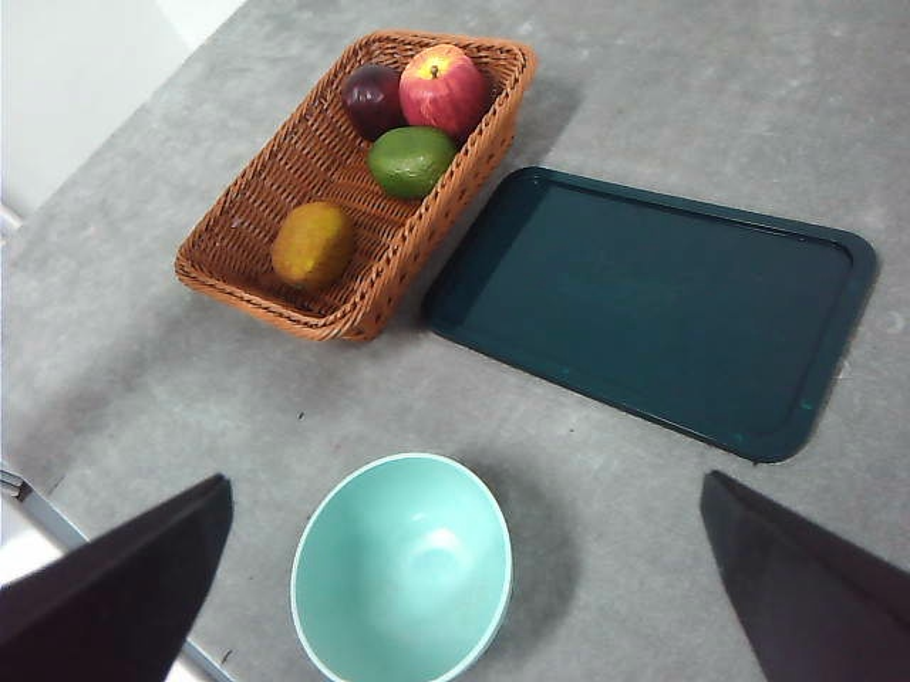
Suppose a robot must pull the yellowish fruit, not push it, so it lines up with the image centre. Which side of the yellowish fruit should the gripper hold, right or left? Right.
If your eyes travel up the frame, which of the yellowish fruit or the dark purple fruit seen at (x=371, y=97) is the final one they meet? The dark purple fruit.
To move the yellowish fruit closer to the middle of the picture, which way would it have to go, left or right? Right.
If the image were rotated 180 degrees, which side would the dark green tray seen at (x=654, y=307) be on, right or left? Left.
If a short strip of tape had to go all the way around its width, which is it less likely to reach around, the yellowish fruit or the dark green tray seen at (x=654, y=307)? The dark green tray.
